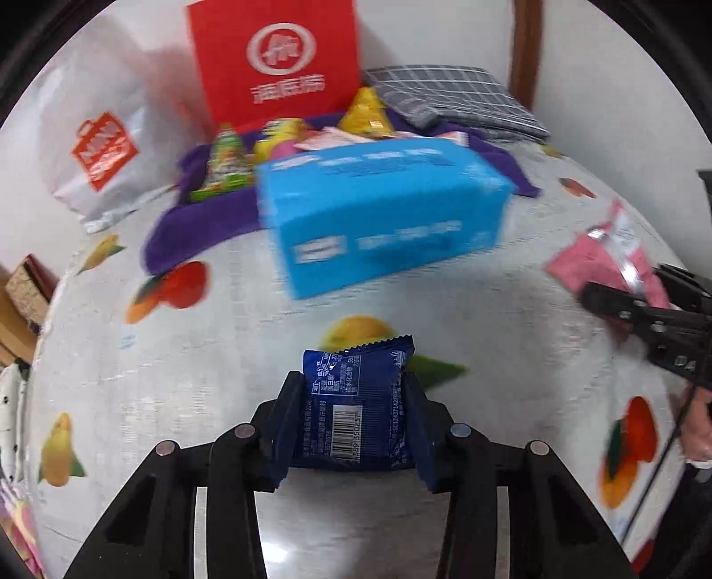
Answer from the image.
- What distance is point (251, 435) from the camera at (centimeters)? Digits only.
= 7.1
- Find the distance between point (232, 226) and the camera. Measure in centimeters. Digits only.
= 20.1
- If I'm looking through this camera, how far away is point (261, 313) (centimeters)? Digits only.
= 16.0
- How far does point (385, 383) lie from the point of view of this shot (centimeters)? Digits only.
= 10.4
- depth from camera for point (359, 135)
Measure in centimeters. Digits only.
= 26.1
